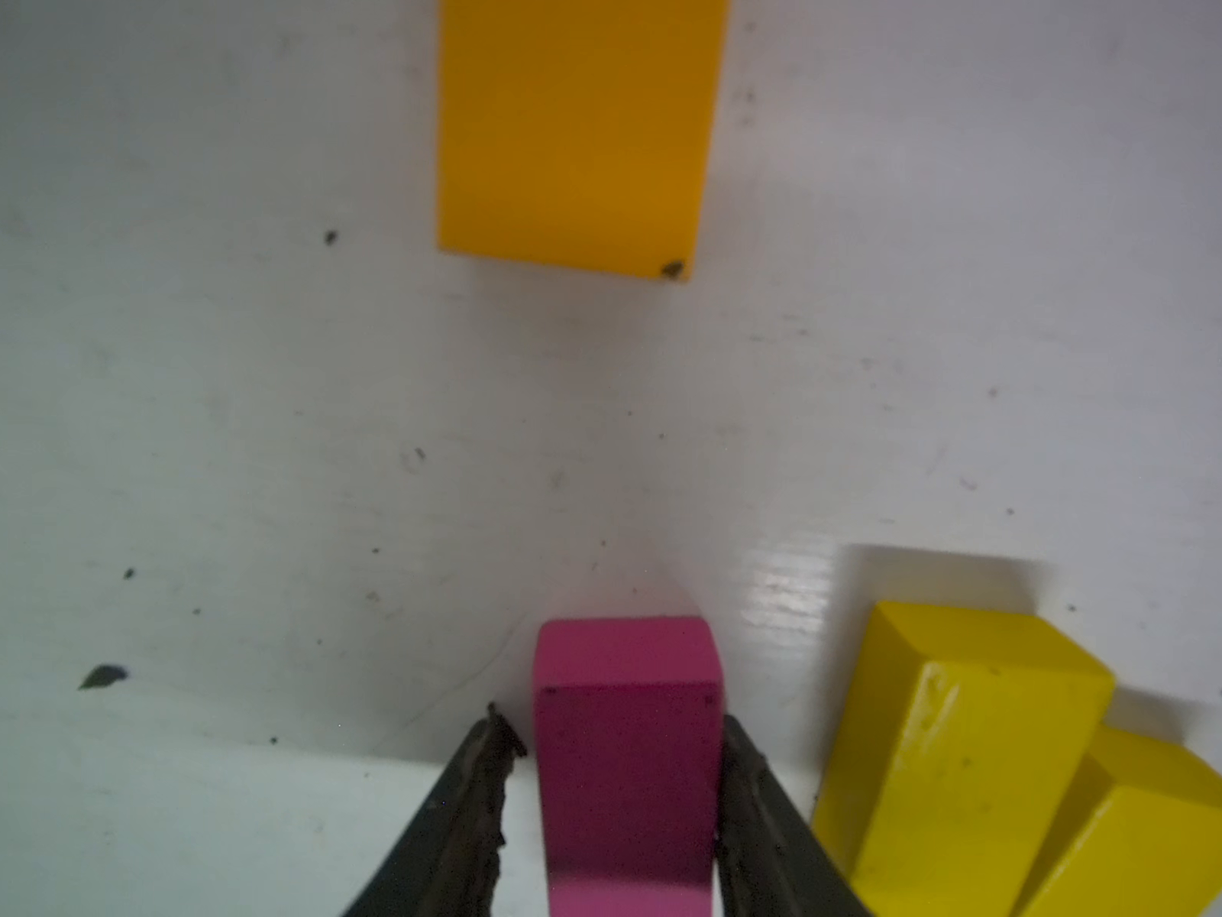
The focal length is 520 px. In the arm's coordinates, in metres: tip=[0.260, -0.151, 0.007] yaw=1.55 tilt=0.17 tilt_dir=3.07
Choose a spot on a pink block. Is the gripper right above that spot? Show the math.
Pink block: at (628, 762)
Where the gripper would land: (611, 742)
Error right in the image ~ 0.003 m
Error up in the image ~ 0.011 m, after correcting for the viewing angle (in raw pixels, the point is below the landing spot)
Image right, in the arm's axes = (cos(yaw), sin(yaw)) = (cos(1.55), sin(1.55)) = (0.021, 1.000)
Image up, in the arm's axes = (-sin(yaw), cos(yaw)) = (-1.000, 0.021)
Move = error right * image right + error up * image up = 0.003 * (0.021, 1.000) + 0.011 * (-1.000, 0.021) = (-0.011, 0.003) m
Target = tip + move = (0.260, -0.151) + (-0.011, 0.003) = (0.249, -0.148) m
Length of the move = sqrt((-0.011)**2 + 0.003**2) = 0.011 m
Lined up (within 0.02 m)? 0.011 < 0.02, so yes
